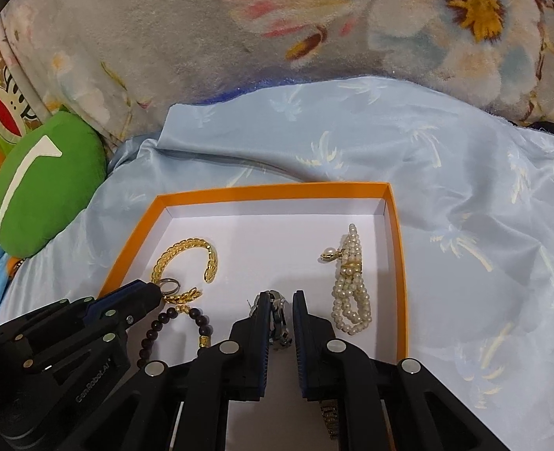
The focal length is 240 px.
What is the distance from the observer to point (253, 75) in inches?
10.20

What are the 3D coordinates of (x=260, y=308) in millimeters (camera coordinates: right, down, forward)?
(-7, 37, 104)

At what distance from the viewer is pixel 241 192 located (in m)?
0.190

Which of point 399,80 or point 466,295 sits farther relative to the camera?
point 399,80

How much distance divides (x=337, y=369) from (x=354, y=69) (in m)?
0.280

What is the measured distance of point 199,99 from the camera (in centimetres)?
30.1

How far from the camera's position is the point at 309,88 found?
22.6 centimetres

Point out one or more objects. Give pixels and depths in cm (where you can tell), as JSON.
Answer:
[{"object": "green cushion", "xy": [44, 188]}, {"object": "steel watch", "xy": [279, 322], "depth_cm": 12.9}, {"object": "pale blue sheet", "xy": [475, 196], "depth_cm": 13.7}, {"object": "pearl bracelet", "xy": [351, 286]}]

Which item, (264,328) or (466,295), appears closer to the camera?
(264,328)

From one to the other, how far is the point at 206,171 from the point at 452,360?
27.1 centimetres

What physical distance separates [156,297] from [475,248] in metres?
0.227

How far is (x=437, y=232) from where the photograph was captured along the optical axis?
149mm

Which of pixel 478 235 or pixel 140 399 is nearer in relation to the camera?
pixel 140 399

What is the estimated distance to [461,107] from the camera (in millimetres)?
156

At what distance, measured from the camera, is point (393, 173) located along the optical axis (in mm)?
170

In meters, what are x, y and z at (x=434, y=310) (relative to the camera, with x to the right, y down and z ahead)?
(0.095, 0.049, 0.117)

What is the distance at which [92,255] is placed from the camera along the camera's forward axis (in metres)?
0.221

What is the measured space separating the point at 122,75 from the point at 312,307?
0.399 metres
